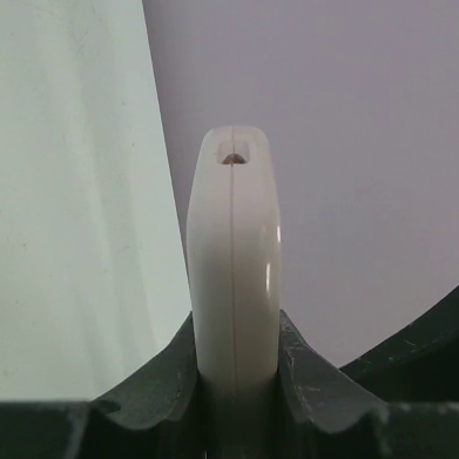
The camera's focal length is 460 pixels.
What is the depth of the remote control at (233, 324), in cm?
8.8
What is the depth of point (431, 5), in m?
0.65
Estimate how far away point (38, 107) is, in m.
0.36
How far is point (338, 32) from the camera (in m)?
0.68
